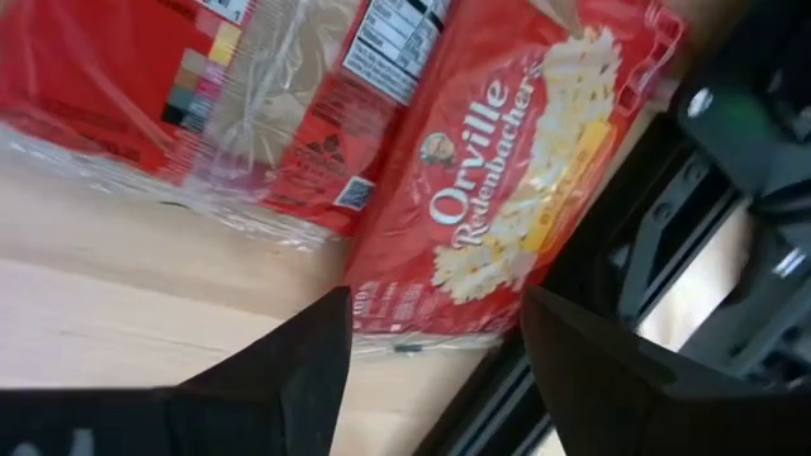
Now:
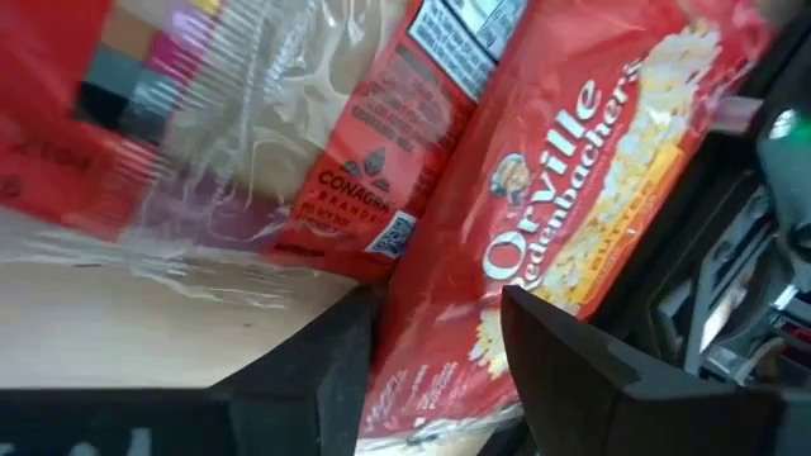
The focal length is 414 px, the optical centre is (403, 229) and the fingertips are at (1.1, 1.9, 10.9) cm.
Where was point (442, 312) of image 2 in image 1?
[403, 244]
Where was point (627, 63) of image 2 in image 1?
[527, 66]
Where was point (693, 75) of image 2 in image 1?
[605, 67]
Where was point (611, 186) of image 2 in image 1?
[540, 155]
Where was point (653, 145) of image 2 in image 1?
[576, 122]
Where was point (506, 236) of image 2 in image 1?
[445, 192]
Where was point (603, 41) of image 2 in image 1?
[501, 53]
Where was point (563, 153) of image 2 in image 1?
[483, 131]
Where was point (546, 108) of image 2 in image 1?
[460, 101]
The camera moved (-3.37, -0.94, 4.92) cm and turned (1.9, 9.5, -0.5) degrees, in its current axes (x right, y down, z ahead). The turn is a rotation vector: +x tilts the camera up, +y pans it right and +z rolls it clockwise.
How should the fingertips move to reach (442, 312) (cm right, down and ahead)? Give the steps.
Match in image 1: (403, 244)
Lens distortion: small
Corrected for the turn = (403, 244) rotated by (-1.9, -9.5, 0.5) degrees = (333, 258)
Disparity in x = 333 − 442 = -109 px
Pixels from centre = 333 − 403 = -70 px
Depth = (focal length × move right − pixels from centre × move ahead) / disparity = (414 × (-3.37) − (-70) × 4.92) / (-109) = (-1395.18 − (-344.4)) / (-109) = -1050.78 / (-109) = 9.6 cm
Right of the camera = (x − centre x) × depth / focal length = (442 − 403) × 9.6 / 414 = 0.9 cm
Down from the camera = (y − centre y) × depth / focal length = (312 − 229) × 9.6 / 414 = 1.9 cm
From the fingertips = (right, down, depth) − fingertips = (0.9, 1.9, 9.6) − (1.1, 1.9, 10.9) = (-0.2, 0.0, -1.3) cm
Is that point where the fingertips would close? yes
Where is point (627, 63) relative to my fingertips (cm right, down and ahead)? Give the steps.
Match in image 1: (527, 66)
Lens distortion: small
Corrected for the turn = (527, 66) rotated by (-1.9, -9.5, 0.5) degrees = (455, 88)
Disparity in x = 455 − 627 = -172 px
Pixels from centre = 455 − 403 = 52 px
Depth = (focal length × move right − pixels from centre × move ahead) / disparity = (414 × (-3.37) − 52 × 4.92) / (-172) = (-1395.18 − 255.84) / (-172) = -1651.02 / (-172) = 9.6 cm
Right of the camera = (x − centre x) × depth / focal length = (627 − 403) × 9.6 / 414 = 5.2 cm
Down from the camera = (y − centre y) × depth / focal length = (63 − 229) × 9.6 / 414 = -3.8 cm
From the fingertips = (right, down, depth) − fingertips = (5.2, -3.8, 9.6) − (1.1, 1.9, 10.9) = (4.1, -5.7, -1.3) cm
Is that point where the fingertips would close? no
